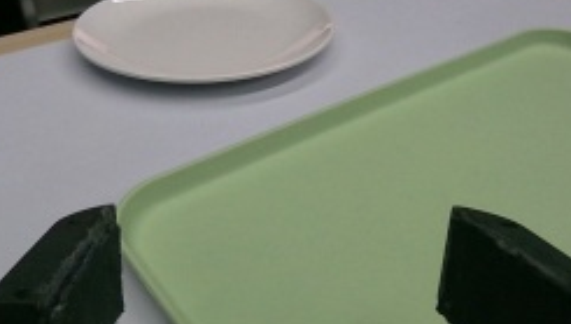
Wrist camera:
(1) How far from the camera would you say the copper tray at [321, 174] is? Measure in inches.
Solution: No copper tray in this image.
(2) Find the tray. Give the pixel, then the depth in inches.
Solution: [392, 189], 10.5 inches
